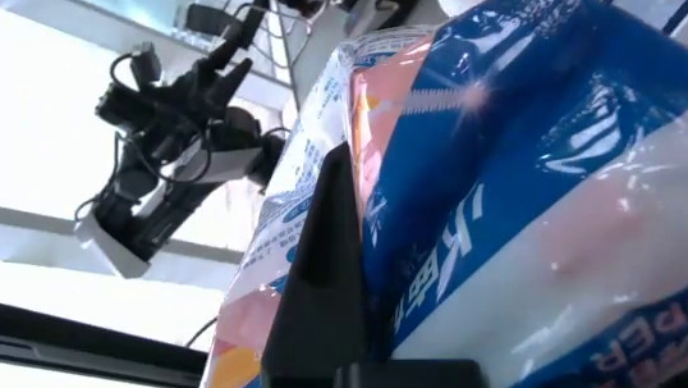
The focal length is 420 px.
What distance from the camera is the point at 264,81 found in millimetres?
3029

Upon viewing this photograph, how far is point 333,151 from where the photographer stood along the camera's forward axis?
10.3 cm

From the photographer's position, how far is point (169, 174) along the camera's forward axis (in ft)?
1.890

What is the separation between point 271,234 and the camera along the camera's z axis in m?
0.119

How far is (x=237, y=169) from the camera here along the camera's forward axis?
1.979ft

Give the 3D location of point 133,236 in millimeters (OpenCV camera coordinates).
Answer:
(-319, 64, 629)

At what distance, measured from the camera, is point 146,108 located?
53.3 cm

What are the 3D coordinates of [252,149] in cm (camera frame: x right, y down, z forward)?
(-13.4, -6.6, 61.0)

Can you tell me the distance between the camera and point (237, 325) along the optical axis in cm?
10.2

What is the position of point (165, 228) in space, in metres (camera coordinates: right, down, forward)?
(-0.270, 0.052, 0.631)

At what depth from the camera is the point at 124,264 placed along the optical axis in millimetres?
631

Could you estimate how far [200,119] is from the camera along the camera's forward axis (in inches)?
22.15
